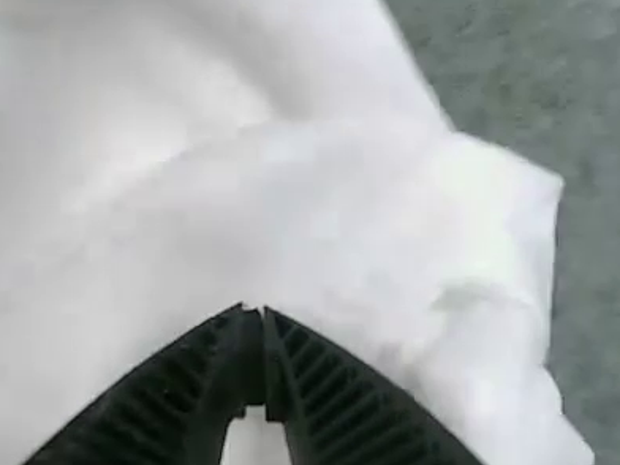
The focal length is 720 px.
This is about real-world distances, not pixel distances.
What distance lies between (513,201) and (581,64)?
36 mm

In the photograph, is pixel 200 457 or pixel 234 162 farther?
pixel 234 162

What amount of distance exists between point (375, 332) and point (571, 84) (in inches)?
2.83

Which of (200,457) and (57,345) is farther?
(57,345)

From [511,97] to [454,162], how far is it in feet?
0.07

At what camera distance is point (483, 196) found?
0.507 ft

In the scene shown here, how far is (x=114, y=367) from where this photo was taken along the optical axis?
141 mm

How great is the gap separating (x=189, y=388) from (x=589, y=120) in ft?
0.36

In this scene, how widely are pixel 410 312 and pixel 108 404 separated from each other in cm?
6.7

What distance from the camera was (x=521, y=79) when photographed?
16.0cm

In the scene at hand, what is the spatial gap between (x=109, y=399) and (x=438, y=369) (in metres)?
0.07

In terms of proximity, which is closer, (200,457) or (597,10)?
(200,457)

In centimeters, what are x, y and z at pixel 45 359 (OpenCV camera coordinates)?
(-5.2, 2.5, 14.2)

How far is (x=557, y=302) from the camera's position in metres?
0.17

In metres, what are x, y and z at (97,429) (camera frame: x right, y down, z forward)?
(-0.029, 0.027, 0.098)

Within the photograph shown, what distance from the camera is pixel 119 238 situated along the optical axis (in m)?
0.14

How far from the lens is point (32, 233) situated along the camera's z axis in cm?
14.2

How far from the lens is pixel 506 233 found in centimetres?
15.3

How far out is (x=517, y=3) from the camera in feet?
0.52

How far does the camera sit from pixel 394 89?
0.509 feet

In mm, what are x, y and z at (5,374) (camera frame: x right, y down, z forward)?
(-61, 28, 143)
